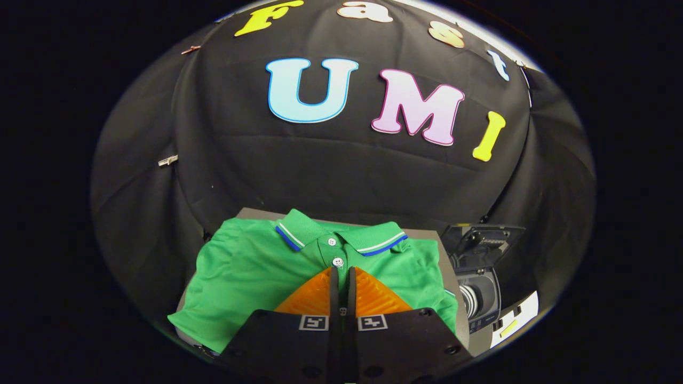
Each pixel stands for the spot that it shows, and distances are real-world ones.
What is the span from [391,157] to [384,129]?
139 millimetres

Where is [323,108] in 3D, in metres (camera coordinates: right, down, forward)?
(-0.080, -0.379, 0.552)

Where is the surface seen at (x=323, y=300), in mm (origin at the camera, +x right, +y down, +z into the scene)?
(-14, 73, 92)

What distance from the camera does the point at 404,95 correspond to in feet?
1.742

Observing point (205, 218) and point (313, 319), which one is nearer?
point (313, 319)

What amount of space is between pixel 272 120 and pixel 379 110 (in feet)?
1.332

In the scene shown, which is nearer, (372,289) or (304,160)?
(372,289)

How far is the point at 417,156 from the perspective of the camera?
687 millimetres

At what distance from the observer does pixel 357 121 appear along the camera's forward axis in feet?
1.958

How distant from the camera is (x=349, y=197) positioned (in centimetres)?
79.8

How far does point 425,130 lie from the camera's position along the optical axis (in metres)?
0.619

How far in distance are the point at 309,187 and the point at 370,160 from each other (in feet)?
0.969

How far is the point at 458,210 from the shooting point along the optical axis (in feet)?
2.903

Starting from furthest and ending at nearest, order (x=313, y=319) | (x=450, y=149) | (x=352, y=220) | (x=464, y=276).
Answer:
(x=352, y=220) > (x=450, y=149) > (x=464, y=276) > (x=313, y=319)

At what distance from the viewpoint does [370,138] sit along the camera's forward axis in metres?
0.639

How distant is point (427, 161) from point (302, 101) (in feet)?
1.933

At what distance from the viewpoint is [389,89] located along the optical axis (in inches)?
20.30

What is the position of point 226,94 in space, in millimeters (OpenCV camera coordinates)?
(-480, -485, 448)

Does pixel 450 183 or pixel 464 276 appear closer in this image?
pixel 464 276

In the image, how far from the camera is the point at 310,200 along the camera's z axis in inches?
31.40

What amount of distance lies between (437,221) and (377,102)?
79.1cm

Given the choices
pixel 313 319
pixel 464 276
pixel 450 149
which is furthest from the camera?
pixel 450 149

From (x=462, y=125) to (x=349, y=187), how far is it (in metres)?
0.628
